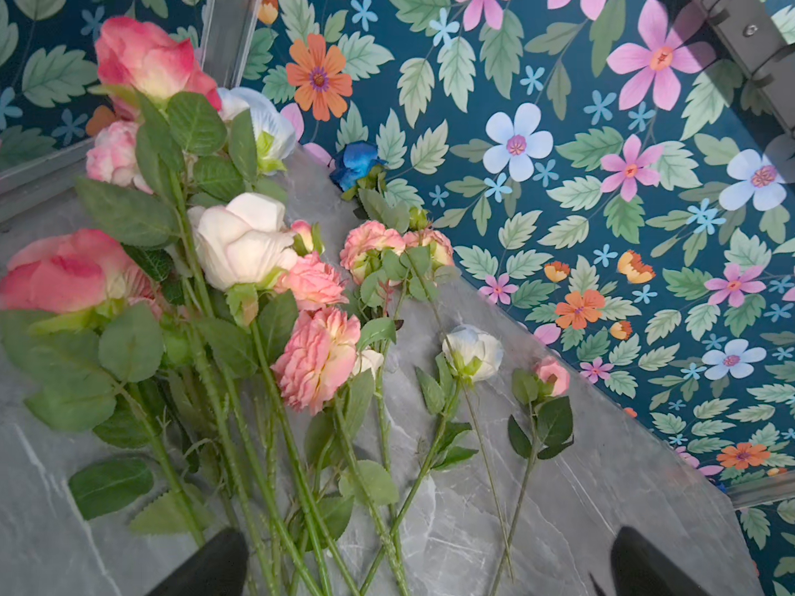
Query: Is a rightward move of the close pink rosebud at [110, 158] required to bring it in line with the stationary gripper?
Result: Yes
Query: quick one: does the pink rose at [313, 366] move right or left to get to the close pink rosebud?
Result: Left
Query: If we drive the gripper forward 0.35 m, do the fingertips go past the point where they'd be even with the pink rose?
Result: Yes
